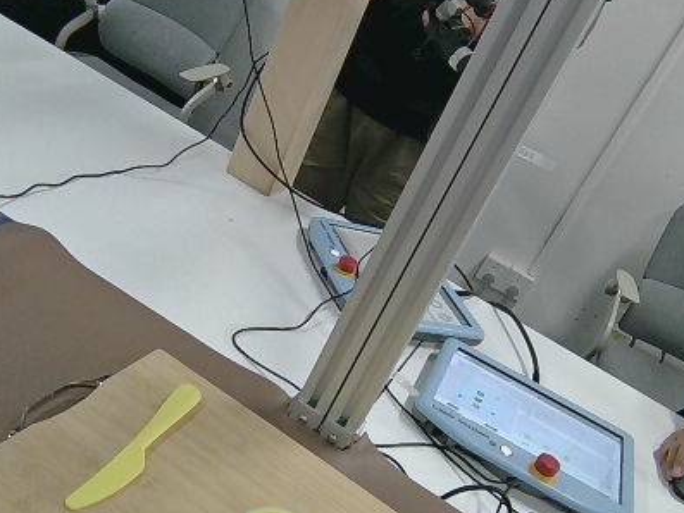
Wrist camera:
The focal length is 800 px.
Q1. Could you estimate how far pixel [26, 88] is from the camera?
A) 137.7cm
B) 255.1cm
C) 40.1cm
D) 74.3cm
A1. A) 137.7cm

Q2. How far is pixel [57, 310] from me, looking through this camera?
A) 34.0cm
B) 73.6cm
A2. B) 73.6cm

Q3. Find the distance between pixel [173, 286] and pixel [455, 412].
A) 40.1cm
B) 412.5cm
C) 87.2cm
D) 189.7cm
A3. A) 40.1cm

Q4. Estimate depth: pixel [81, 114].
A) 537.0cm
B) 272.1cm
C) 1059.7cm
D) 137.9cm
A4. D) 137.9cm

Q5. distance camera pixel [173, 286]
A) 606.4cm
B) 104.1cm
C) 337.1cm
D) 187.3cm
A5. B) 104.1cm

